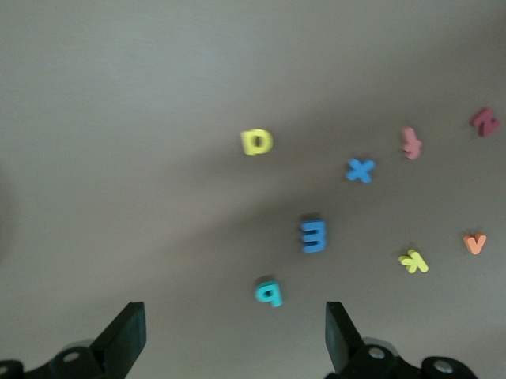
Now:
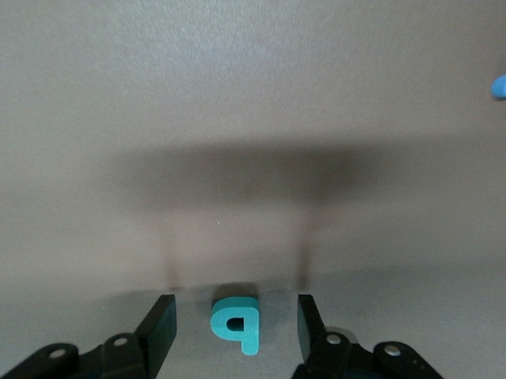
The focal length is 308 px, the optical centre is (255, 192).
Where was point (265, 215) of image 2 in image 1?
[269, 244]
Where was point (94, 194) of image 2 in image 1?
[197, 253]
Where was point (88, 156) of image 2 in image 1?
[192, 238]
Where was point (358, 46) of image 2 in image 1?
[289, 174]
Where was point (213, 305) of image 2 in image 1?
[256, 287]
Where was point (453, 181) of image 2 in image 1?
[343, 212]
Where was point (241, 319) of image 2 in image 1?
[270, 290]
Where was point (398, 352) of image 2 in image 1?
on the gripper
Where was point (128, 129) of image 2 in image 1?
[207, 224]
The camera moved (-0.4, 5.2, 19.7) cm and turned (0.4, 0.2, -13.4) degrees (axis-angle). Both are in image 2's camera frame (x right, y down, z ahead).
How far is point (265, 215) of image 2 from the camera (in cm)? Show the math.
In image 1: (269, 244)
Lens distortion: small
With the camera's turn undone = (269, 244) rotated by (-0.4, -0.2, 13.4) degrees = (255, 248)
Shift in y = 248 - 215 = 33 px
Pixels from centre = 248 - 192 = 56 px
Depth = (focal length · move down - pixels from centre · move ahead) / shift = (308 · 5.2 - 56 · 19.7) / 33 = (1601.6 - 1103.2) / 33 = 498.4 / 33 = 15.1 cm
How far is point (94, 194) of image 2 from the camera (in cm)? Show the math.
In image 1: (197, 253)
Lens distortion: small
With the camera's turn undone = (197, 253) rotated by (-0.4, -0.2, 13.4) degrees = (183, 240)
Shift in x = 183 - 94 = 89 px
Pixels from centre = 183 - 255 = -72 px
Depth = (focal length · move right - pixels from centre · move ahead) / shift = (308 · (-0.4) - (-72) · 19.7) / 89 = (-123.2 - (-1418.4)) / 89 = 1295.2 / 89 = 14.6 cm
